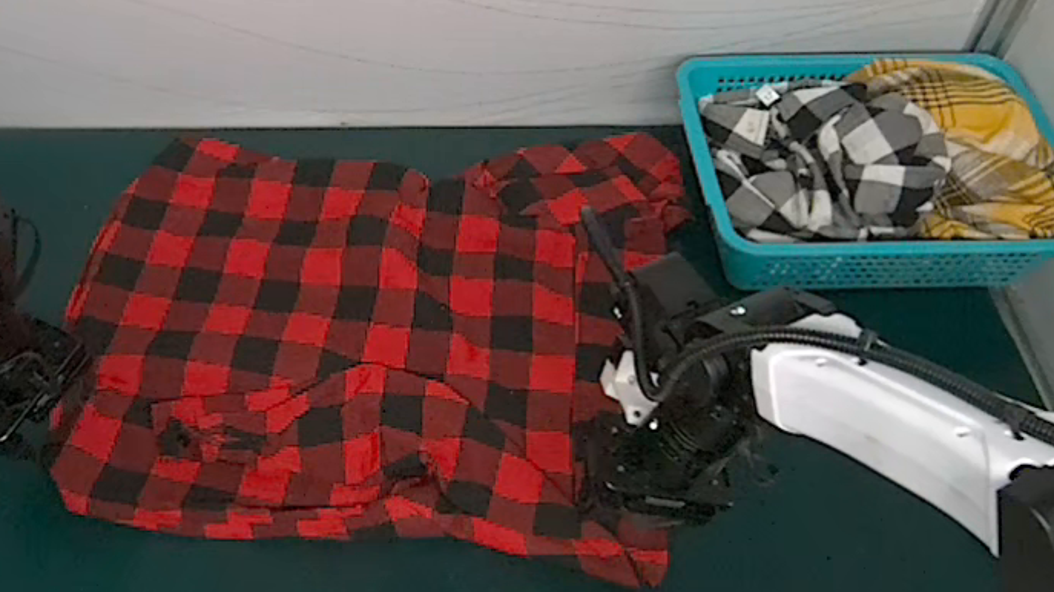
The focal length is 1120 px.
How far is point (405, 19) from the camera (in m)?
1.156
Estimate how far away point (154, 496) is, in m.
0.955
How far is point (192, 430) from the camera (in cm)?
96.6
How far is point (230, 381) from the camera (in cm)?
102.5
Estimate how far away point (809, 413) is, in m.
0.631
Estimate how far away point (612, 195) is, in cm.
116.4
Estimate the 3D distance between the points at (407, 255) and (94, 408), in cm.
33.6
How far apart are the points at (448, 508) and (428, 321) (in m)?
0.204
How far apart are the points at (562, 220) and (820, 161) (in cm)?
25.8
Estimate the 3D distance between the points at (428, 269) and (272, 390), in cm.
21.3
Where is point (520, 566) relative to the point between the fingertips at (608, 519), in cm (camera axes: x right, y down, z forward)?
-6.8, 4.3, 1.8
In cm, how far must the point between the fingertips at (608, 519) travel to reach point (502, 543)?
9.3
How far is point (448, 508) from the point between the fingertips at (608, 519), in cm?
12.8
